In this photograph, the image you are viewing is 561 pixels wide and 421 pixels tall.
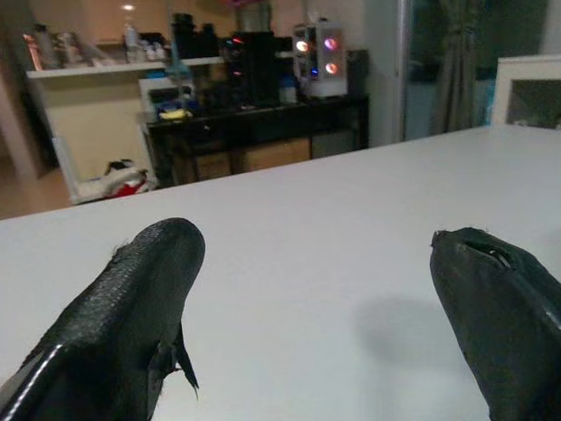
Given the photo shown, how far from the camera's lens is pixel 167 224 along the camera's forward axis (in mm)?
95

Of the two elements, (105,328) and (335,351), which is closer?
(105,328)

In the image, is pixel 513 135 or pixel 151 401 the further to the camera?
pixel 513 135

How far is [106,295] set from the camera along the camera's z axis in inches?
2.49

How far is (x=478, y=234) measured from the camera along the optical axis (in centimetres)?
8.5

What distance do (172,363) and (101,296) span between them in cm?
2.4

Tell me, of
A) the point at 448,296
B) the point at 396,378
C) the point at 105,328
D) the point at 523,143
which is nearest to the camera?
the point at 105,328

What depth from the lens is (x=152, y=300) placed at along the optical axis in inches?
2.75

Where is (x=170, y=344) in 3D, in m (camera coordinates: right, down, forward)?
(-0.023, 0.028, 0.077)

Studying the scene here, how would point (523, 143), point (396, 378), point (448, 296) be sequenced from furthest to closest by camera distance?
point (523, 143) > point (396, 378) > point (448, 296)

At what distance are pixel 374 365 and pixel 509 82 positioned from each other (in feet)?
4.379

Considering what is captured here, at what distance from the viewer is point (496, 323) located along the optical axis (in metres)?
0.072

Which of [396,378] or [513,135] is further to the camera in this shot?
[513,135]

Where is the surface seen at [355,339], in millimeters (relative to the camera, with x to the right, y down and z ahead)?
(63, 109, 309)

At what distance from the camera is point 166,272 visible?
77 mm

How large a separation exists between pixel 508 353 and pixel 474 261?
0.019 meters

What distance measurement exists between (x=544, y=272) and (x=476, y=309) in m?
0.015

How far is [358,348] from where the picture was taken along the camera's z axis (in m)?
0.300

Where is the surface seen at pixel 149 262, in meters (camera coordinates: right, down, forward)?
(-0.026, 0.010, 0.074)

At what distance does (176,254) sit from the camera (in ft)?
0.273

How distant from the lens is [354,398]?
0.255 m

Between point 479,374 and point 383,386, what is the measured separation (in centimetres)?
20.5
